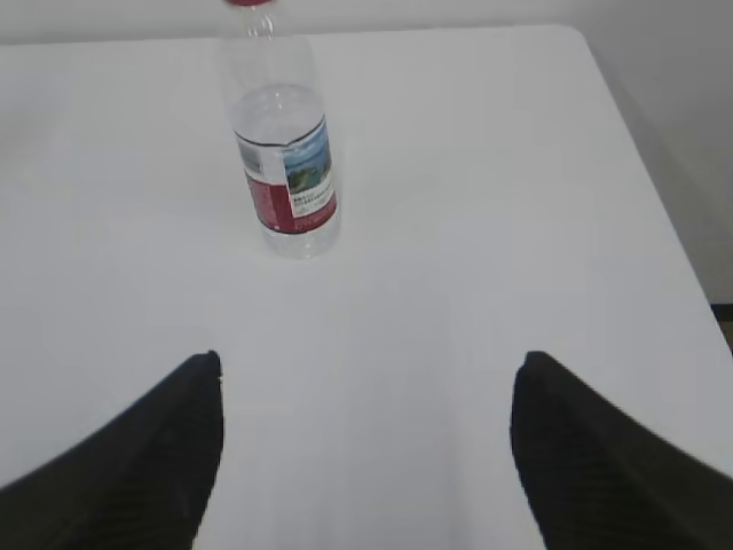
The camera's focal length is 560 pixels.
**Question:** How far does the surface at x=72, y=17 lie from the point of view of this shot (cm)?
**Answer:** 62.9 centimetres

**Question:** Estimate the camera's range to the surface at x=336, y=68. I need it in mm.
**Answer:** 573 millimetres

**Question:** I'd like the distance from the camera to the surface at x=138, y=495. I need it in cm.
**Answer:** 8.0 centimetres

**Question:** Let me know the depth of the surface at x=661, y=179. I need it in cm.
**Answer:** 81.7 centimetres

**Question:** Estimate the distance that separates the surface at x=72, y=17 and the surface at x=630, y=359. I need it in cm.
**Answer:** 65.3 centimetres

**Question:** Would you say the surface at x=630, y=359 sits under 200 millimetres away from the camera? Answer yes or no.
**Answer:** No

